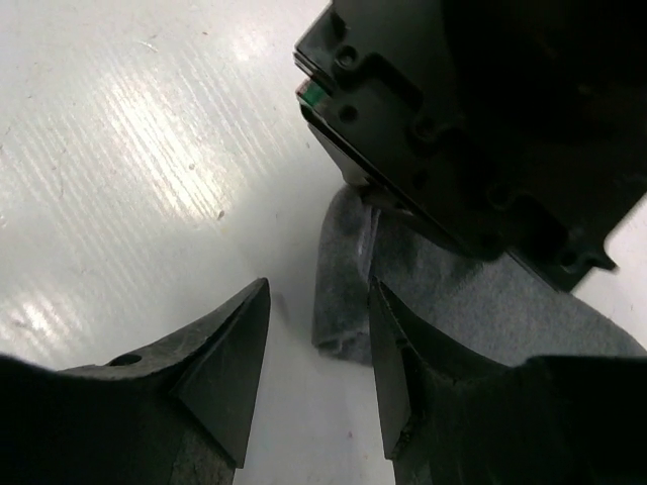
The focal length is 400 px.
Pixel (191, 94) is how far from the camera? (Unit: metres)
Approximately 0.166 m.
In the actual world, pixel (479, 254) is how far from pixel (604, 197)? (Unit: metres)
About 0.026 m, straight-line.
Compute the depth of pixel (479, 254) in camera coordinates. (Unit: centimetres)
About 8.9 cm.
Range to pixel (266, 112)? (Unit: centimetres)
That's 17.7 cm.
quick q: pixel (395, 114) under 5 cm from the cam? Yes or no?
No
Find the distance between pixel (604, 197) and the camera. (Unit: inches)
Pixel (604, 197) sits about 3.1 in away.
